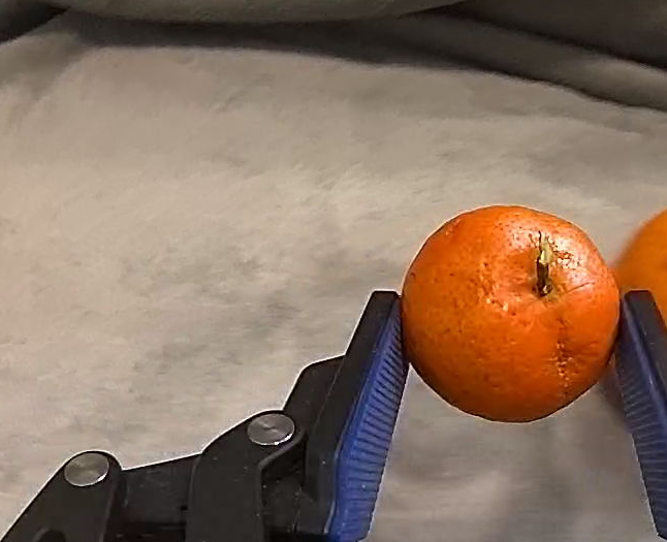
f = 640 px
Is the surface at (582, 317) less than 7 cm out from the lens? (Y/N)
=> N
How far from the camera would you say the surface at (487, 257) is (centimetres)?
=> I'd say 10.5 cm.
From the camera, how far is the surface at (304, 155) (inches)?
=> Looks like 8.5 in.
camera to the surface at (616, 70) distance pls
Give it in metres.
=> 0.241 m, roughly.
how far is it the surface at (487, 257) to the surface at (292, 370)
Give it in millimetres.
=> Around 84 mm, point to point.
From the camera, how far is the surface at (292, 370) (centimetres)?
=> Approximately 17.5 cm.
